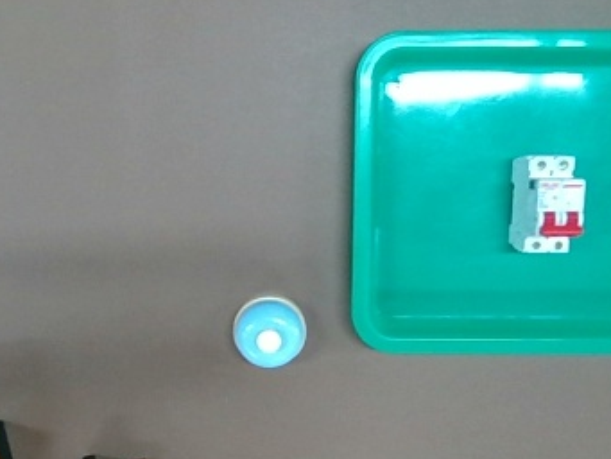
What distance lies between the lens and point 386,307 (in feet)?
2.02

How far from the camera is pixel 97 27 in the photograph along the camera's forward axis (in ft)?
1.92

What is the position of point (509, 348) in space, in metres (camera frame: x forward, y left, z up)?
(0.600, -0.175, -0.103)

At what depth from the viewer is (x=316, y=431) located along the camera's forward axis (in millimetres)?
634

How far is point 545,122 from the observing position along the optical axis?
0.60 metres

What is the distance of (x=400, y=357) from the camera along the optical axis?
2.053ft

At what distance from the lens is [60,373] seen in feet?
2.04

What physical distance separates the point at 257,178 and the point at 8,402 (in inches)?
12.38

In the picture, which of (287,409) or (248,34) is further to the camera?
(287,409)

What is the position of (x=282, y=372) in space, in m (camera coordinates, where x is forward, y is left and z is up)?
(0.626, 0.022, -0.131)

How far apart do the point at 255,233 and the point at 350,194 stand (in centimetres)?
8.9

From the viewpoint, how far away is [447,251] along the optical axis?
614 mm

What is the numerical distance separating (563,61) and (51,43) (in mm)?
428

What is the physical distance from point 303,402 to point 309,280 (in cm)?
11.5

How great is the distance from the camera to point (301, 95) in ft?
1.96

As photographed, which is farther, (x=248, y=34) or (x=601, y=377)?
(x=601, y=377)

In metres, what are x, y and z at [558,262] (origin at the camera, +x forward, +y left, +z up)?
(0.616, -0.219, -0.030)

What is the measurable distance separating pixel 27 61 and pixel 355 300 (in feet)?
1.14

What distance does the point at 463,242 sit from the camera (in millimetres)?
613

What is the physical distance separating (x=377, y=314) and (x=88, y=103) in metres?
0.31
